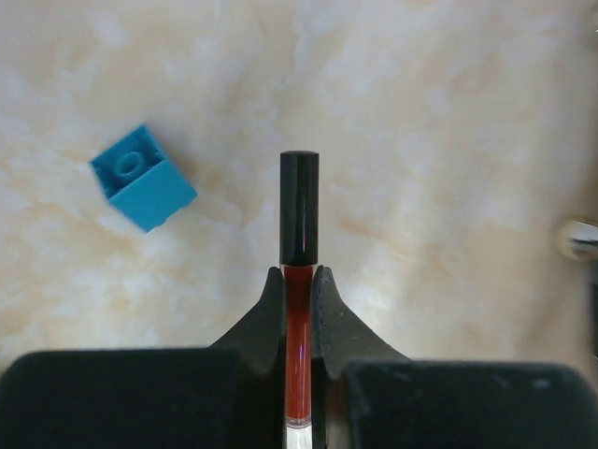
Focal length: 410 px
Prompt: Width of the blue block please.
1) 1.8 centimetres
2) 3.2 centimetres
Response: 2)

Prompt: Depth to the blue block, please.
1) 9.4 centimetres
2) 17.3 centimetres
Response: 2)

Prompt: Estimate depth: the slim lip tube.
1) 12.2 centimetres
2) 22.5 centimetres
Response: 1)

